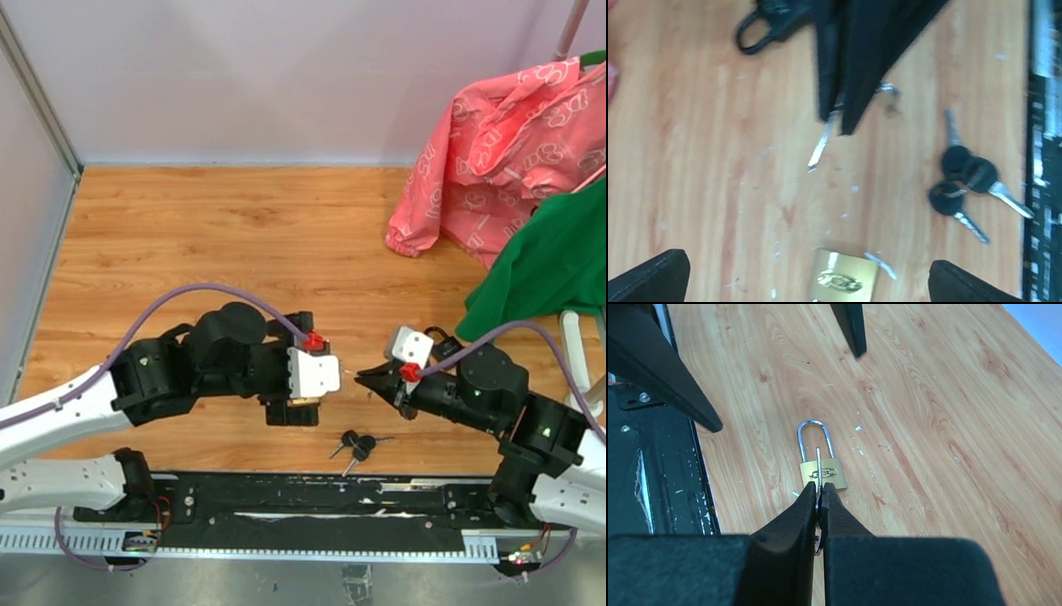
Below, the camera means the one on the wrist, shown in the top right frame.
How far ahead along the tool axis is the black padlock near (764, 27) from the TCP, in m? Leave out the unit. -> 0.346
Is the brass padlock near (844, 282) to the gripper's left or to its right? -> right
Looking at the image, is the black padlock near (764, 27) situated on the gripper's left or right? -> left
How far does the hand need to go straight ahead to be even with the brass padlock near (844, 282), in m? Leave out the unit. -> 0.101
